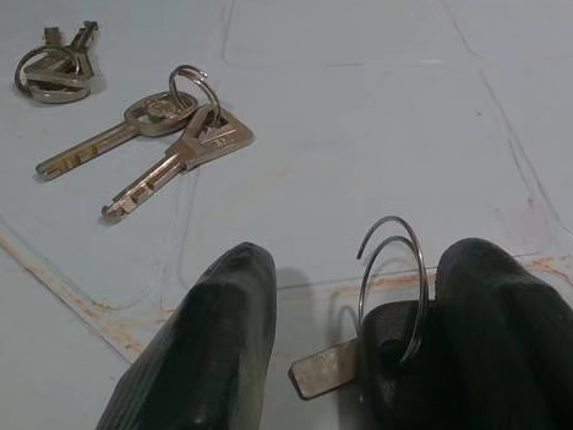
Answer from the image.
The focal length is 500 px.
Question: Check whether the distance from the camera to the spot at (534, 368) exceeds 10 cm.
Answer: no

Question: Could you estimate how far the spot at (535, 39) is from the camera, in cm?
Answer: ~23.4 cm

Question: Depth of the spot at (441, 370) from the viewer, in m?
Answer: ~0.091 m

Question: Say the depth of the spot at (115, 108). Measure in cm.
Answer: ~18.4 cm

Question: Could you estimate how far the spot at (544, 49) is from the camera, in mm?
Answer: ~226 mm

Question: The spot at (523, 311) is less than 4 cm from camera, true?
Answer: no

